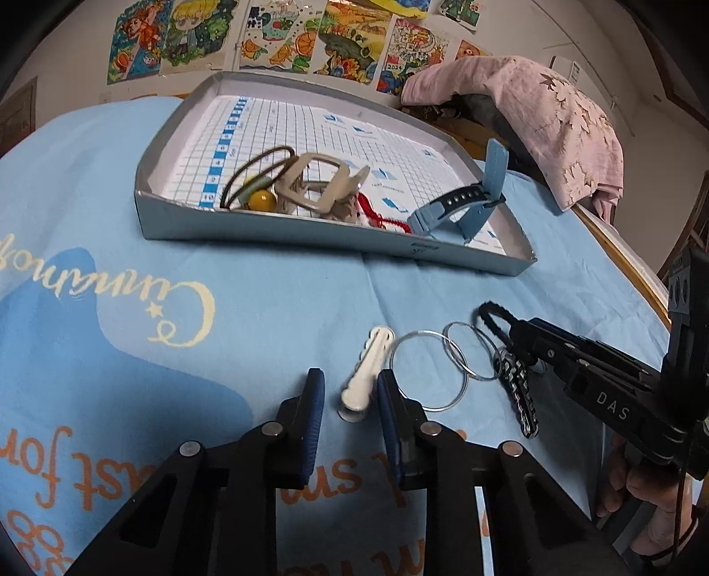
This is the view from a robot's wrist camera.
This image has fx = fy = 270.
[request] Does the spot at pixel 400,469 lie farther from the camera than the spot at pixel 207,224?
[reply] no
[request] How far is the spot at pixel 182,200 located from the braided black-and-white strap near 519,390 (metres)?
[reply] 0.24 m
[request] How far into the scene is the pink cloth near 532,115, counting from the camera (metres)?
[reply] 0.39 m
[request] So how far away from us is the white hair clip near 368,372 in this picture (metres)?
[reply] 0.12 m
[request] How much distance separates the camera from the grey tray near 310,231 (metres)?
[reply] 0.15 m
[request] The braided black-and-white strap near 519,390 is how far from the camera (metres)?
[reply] 0.13 m
